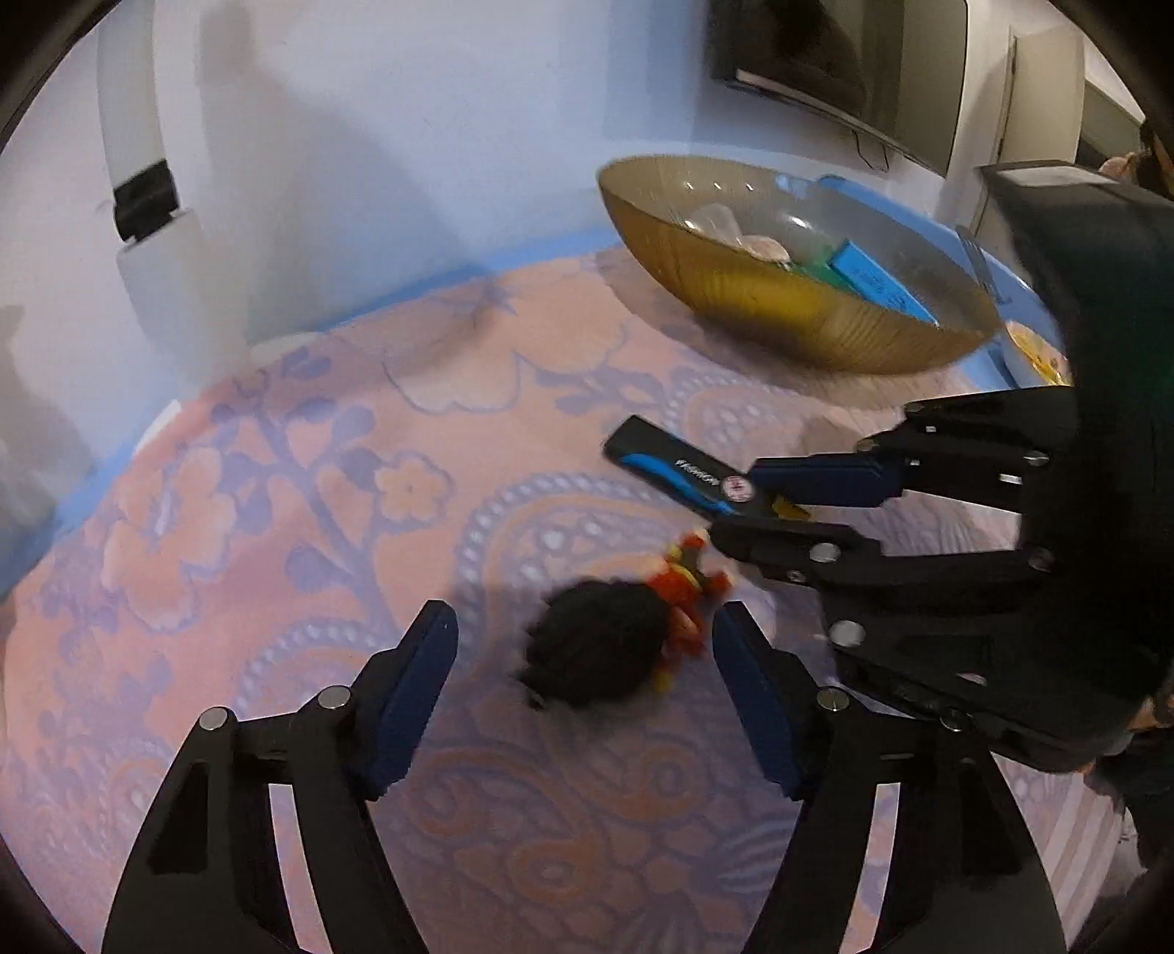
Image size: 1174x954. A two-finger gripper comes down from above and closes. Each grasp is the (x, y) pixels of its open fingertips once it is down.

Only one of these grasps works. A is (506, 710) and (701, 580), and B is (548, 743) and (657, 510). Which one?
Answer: B

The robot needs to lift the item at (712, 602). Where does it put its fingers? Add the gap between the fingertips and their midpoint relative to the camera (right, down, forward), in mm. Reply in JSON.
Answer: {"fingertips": [[585, 566], [660, 727]], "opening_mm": 54, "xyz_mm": [11, 43, 121]}

